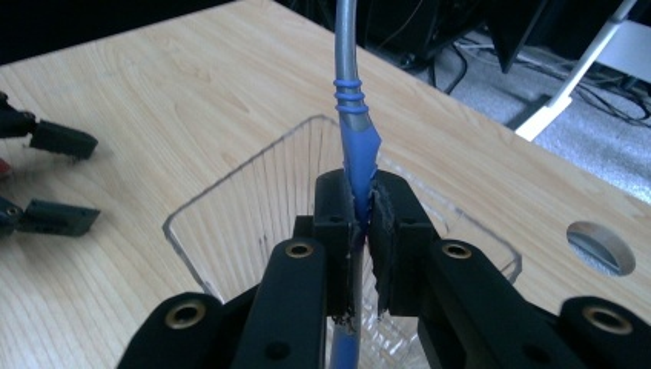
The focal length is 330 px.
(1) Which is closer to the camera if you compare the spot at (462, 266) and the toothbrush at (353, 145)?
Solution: The spot at (462, 266) is closer to the camera.
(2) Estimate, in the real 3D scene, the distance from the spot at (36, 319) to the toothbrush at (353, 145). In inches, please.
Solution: Around 9.2 inches.
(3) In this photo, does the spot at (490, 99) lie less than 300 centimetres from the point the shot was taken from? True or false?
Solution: True
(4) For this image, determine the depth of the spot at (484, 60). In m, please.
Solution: The depth is 1.675 metres.
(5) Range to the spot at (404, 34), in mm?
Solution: The spot at (404, 34) sits about 1498 millimetres away.
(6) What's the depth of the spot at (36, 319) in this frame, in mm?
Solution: The spot at (36, 319) sits about 203 millimetres away.
